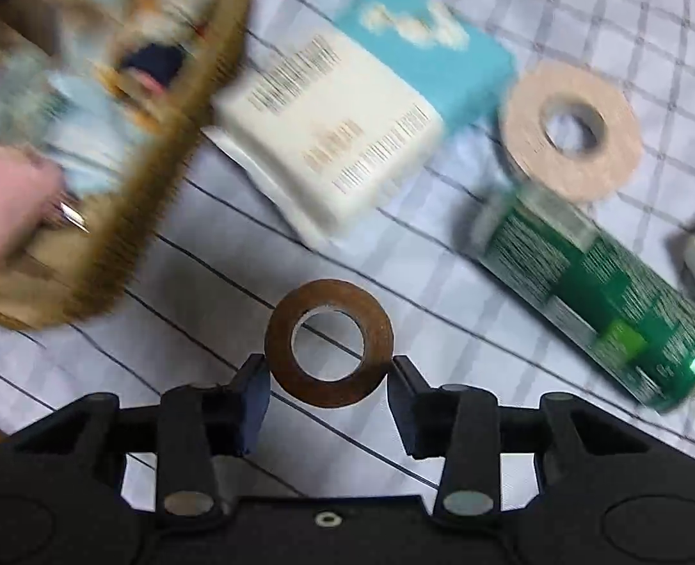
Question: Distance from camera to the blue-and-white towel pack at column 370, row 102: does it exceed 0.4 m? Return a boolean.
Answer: false

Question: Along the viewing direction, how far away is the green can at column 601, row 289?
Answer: around 20.2 cm

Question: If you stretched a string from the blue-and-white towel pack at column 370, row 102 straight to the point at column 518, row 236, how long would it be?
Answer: around 10.0 cm

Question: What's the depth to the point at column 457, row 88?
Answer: around 23.3 cm

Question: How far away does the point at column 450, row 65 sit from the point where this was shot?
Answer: around 23.4 cm

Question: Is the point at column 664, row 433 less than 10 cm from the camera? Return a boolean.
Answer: false

